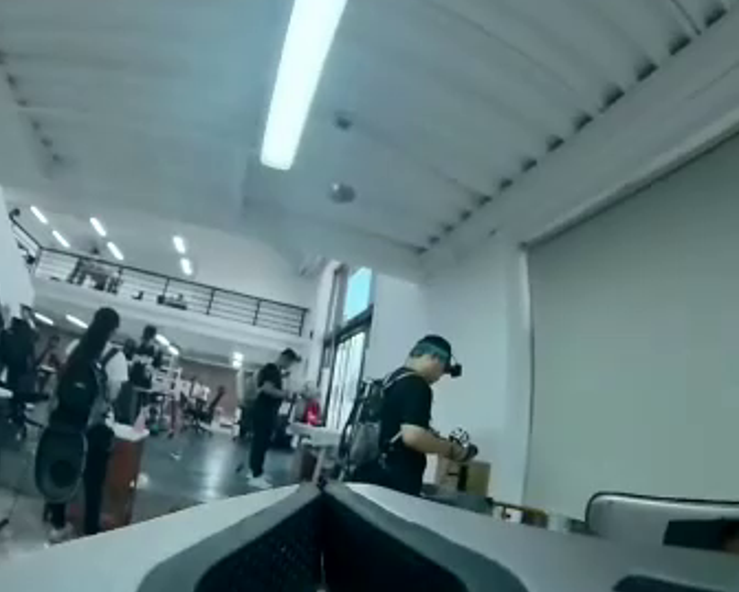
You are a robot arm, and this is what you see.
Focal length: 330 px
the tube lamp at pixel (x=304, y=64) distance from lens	1.27 m
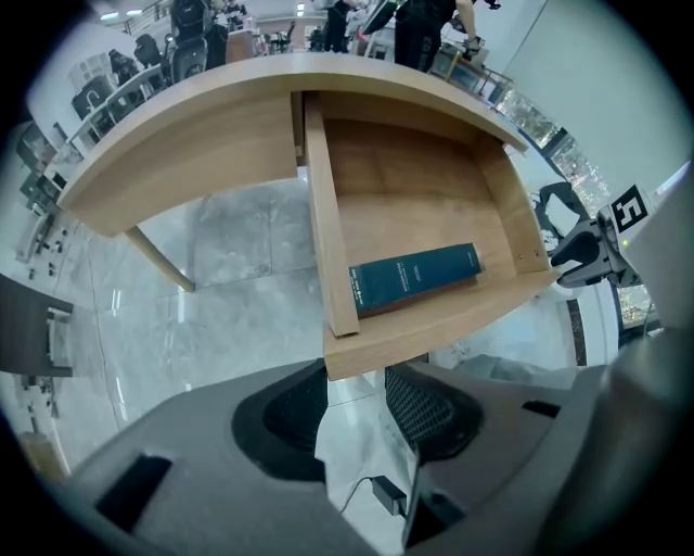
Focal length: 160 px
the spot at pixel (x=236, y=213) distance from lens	0.51 m
